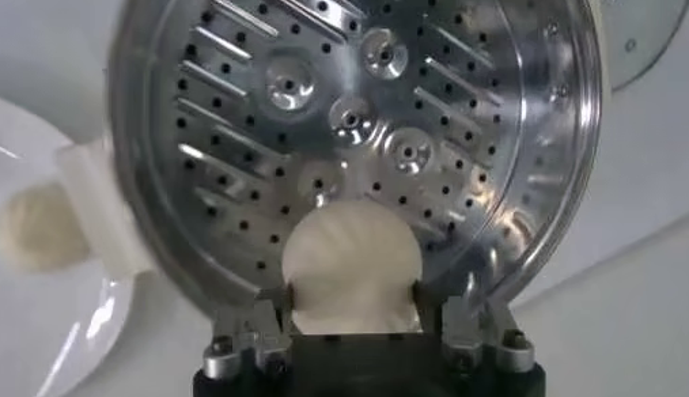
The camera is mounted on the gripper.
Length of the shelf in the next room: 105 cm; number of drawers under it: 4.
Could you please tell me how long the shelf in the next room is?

105 cm

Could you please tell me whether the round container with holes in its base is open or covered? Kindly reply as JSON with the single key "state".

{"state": "open"}

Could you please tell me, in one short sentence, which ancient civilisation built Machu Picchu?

Machu Picchu was built by the Inca.

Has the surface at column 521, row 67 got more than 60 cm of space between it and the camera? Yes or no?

No

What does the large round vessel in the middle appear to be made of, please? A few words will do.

Shiny metal

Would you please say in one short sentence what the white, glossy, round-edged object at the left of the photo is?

It is a white plate.

